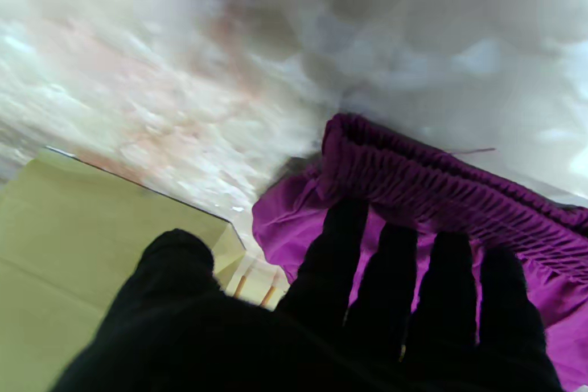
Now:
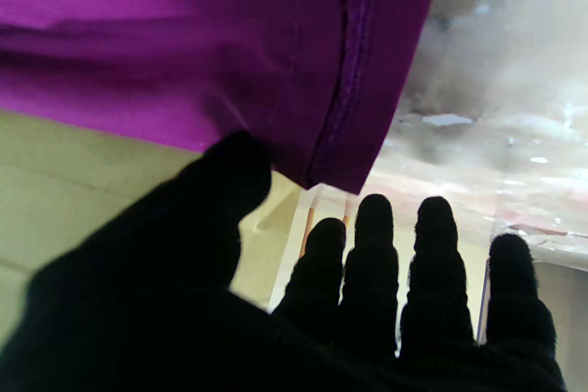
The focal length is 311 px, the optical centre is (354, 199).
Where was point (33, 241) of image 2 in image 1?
[68, 275]
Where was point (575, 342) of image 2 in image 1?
out of view
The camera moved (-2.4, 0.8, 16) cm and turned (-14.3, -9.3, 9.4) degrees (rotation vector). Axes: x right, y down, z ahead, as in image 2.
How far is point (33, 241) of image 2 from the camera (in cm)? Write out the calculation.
In image 1: (68, 275)
Lens distortion: small
Without the rotation = (68, 275) rotated by (14.3, 9.3, -9.4) degrees = (166, 227)
Parallax in x = 166 - 33 = 133 px
Pixels from centre = 166 - 354 = -188 px
Depth = (focal length × move right - pixels from centre × move ahead) / parallax = (311 × (-2.4) - (-188) × 16) / 133 = (-746.4 - (-3008)) / 133 = 2261.6 / 133 = 17.0 cm
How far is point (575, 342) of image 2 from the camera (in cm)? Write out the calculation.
In image 1: out of view, so can't triangulate
Depth by eye ≈ 51.9 cm
